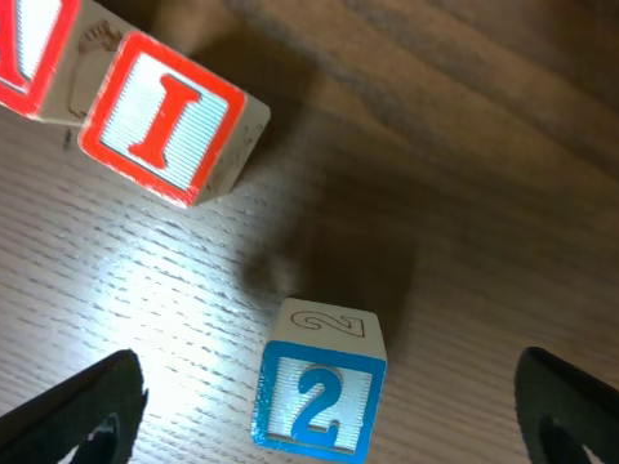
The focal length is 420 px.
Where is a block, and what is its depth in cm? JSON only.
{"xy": [324, 353], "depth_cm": 9.8}
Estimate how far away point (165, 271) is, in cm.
12.9
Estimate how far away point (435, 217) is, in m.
0.122
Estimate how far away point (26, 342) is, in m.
0.135
